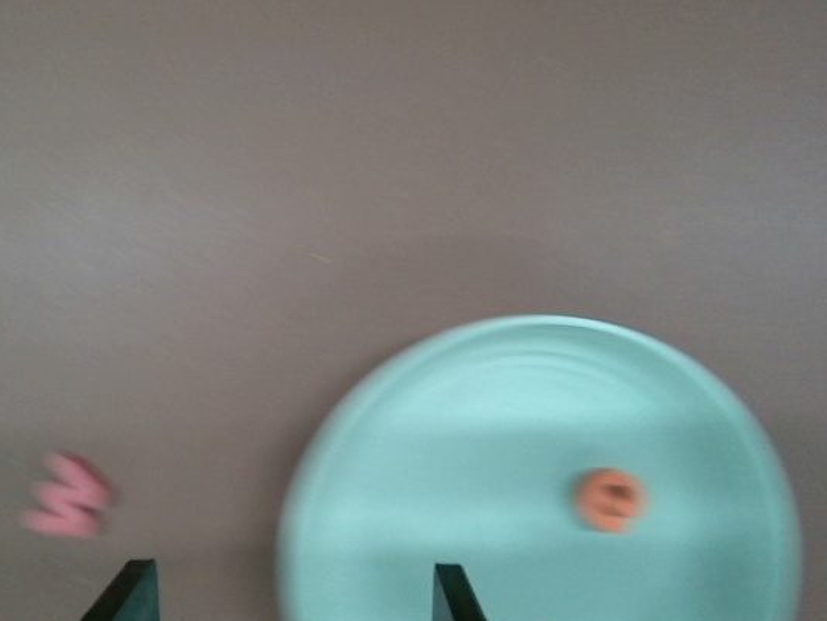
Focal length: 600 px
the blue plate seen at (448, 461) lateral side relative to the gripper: right
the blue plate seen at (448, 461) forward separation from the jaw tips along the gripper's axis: 8.9 centimeters
